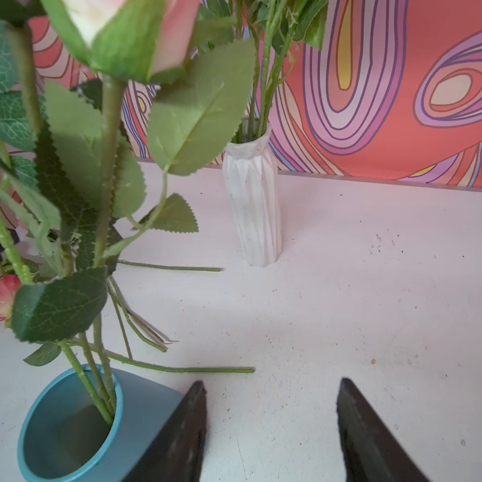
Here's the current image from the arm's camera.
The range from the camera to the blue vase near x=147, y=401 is 0.230 metres.
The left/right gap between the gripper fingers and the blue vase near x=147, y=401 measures 0.105 metres left.
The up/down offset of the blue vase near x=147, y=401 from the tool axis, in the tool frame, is 0.129 metres down.
